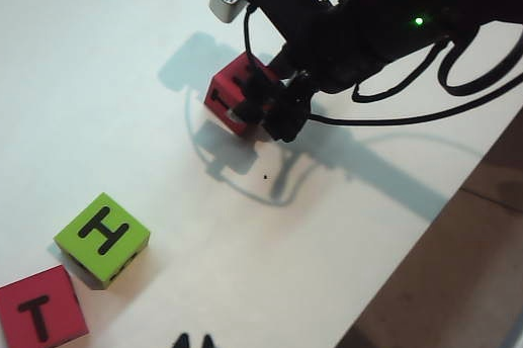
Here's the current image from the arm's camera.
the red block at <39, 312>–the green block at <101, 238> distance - 0.07 m.
